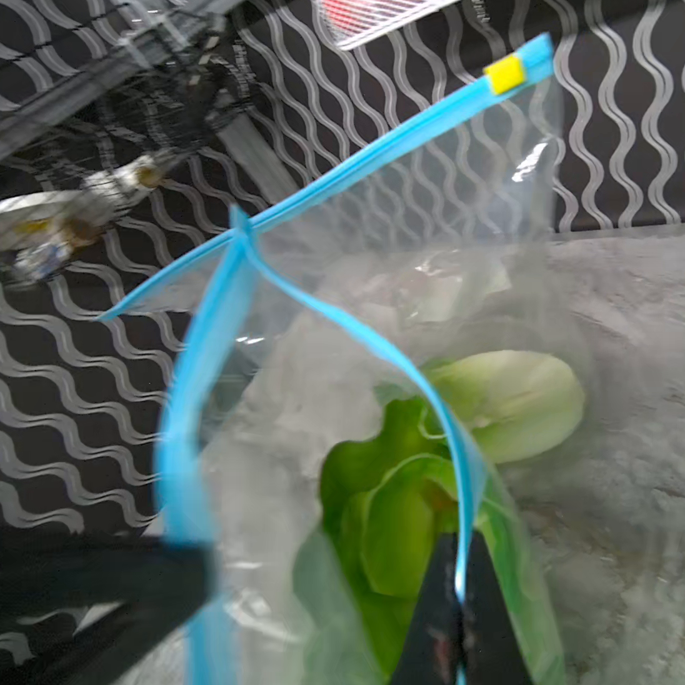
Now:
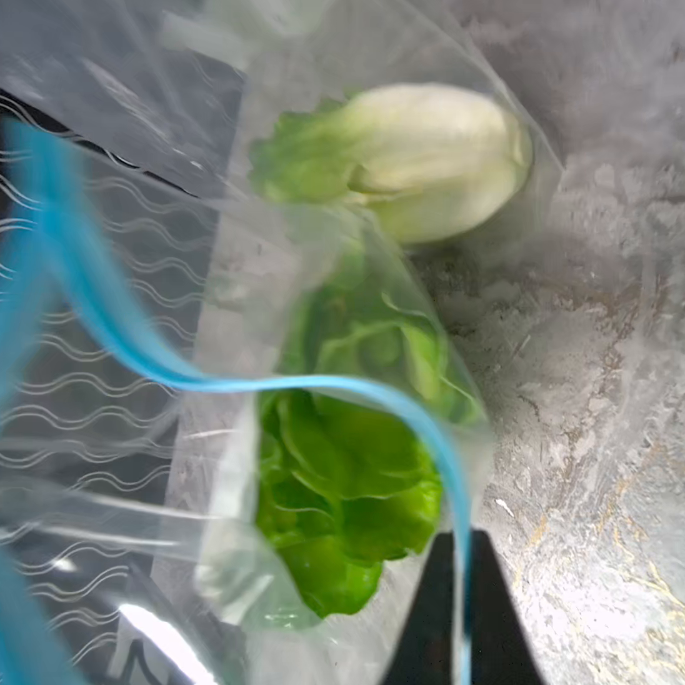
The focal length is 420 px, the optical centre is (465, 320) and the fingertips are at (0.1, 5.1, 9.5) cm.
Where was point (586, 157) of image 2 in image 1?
[609, 439]
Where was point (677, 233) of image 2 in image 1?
[671, 517]
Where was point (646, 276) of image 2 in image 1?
[648, 543]
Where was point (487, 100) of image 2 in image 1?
[565, 364]
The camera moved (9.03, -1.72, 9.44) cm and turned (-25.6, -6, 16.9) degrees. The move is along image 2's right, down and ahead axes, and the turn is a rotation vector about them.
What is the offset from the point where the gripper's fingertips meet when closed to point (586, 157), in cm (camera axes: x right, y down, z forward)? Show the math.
Same point in image 1: (609, 439)
Lens distortion: small
Corrected for the turn = (609, 439) rotated by (25.6, 6, -16.9) degrees = (661, 195)
Disparity in x = 661 - 586 = 75 px
Pixels from centre = 661 - 465 = 196 px
Depth = (focal length * move right - pixels from centre * move ahead) / disparity = (420 * 9.03 - 196 * 9.44) / 75 = (3792.6 - 1850.24) / 75 = 1942.36 / 75 = 25.9 cm
Right of the camera ~ 7.5 cm
Down from the camera ~ -9.4 cm
Offset = (right, down, depth) - fingertips = (7.5, -9.4, 25.9) - (0.1, 5.1, 9.5) = (7.4, -14.5, 16.4) cm
If I closed now, would that point be between the fingertips? no
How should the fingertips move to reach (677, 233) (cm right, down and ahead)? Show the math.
Same point in image 1: (671, 517)
Lens distortion: small
Corrected for the turn = (671, 517) rotated by (25.6, 6, -16.9) degrees = (733, 252)
Disparity in x = 733 - 677 = 56 px
Pixels from centre = 733 - 465 = 268 px
Depth = (focal length * move right - pixels from centre * move ahead) / disparity = (420 * 9.03 - 268 * 9.44) / 56 = (3792.6 - 2529.92) / 56 = 1262.68 / 56 = 22.5 cm
Right of the camera ~ 11.3 cm
Down from the camera ~ -4.3 cm
Offset = (right, down, depth) - fingertips = (11.3, -4.3, 22.5) - (0.1, 5.1, 9.5) = (11.2, -9.4, 13.0) cm
If I closed now, would that point be between the fingertips? no
